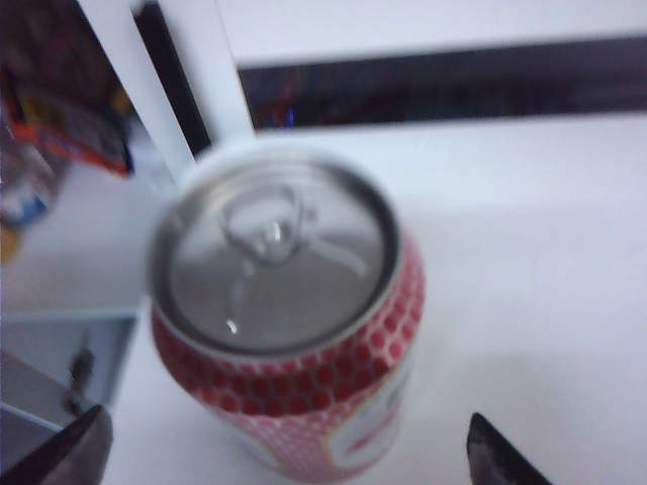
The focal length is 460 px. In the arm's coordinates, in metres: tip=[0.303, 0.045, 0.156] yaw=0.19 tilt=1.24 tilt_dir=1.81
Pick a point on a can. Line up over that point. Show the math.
Can: pixel (284, 323)
Spot straight below the gripper: (286, 419)
Offset right in the picture ≈ 0.001 m
Offset up in the picture ≈ 0.013 m
Picture right, in the arm's axes = (cos(yaw), sin(yaw)) = (cos(0.19), sin(0.19)) = (0.982, 0.189)
Picture up, in the arm's axes = (-sin(yaw), cos(yaw)) = (-0.189, 0.982)
Move = offset right * picture right + offset up * picture up = 0.001 * (0.982, 0.189) + 0.013 * (-0.189, 0.982) = (-0.001, 0.013) m
Target = tip + move = (0.303, 0.045) + (-0.001, 0.013) = (0.302, 0.058) m
Length of the move = sqrt((-0.001)^2 + 0.013^2) = 0.013 m
Lined up before moving (within 0.02 m)? 0.013 < 0.02, so yes
